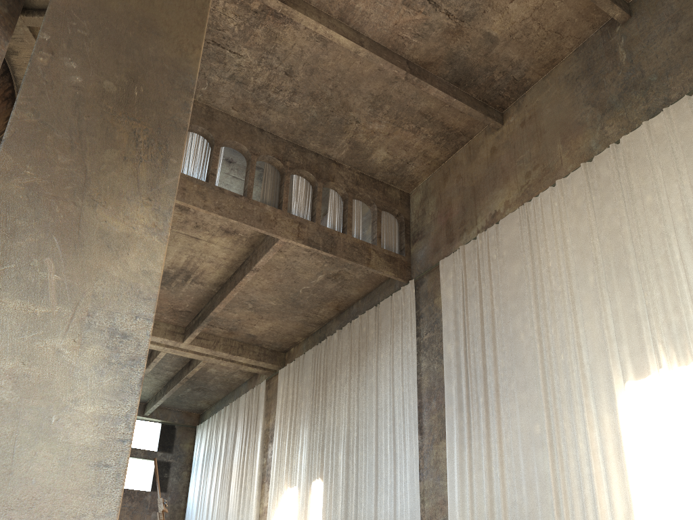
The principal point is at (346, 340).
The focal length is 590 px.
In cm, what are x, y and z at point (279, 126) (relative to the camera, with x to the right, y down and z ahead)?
(-158, -505, 1407)

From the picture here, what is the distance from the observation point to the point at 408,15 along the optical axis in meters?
11.3

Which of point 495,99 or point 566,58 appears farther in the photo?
point 495,99

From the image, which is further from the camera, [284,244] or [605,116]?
[284,244]

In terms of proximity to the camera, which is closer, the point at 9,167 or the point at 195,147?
the point at 9,167

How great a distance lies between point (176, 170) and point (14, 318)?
1583 mm

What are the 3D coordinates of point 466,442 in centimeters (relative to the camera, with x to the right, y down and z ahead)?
(234, 198, 1157)

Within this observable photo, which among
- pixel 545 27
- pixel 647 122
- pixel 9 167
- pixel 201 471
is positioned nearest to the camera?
pixel 9 167

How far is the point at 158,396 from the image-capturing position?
2501cm

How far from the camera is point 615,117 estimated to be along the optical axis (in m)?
10.6

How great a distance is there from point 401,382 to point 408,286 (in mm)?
2511

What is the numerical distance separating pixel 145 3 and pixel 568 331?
8.06 meters

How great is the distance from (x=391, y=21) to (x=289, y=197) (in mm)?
4529

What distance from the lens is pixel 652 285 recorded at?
9.00 m

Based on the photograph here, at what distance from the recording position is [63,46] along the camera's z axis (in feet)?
13.6

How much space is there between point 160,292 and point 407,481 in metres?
9.06

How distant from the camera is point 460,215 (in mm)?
13910

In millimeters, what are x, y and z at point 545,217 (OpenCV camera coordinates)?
(3759, -2335, 11255)

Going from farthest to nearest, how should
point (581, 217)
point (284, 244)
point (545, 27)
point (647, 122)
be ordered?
1. point (284, 244)
2. point (545, 27)
3. point (581, 217)
4. point (647, 122)

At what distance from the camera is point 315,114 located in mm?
13668

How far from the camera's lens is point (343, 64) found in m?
12.4

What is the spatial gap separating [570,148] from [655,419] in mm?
5603

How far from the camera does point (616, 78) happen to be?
35.3ft
